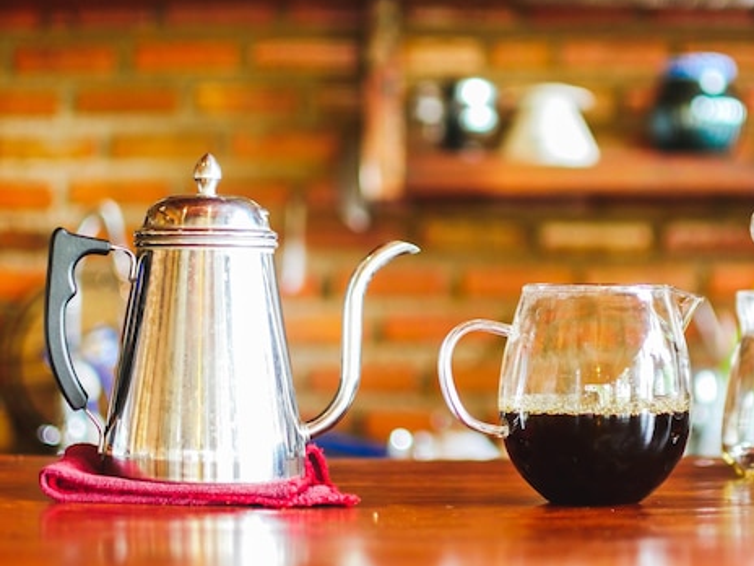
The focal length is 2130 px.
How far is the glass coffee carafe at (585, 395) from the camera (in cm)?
126.3
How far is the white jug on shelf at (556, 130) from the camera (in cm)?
288.7
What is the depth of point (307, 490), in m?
1.271
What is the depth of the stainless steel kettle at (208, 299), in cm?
130.1
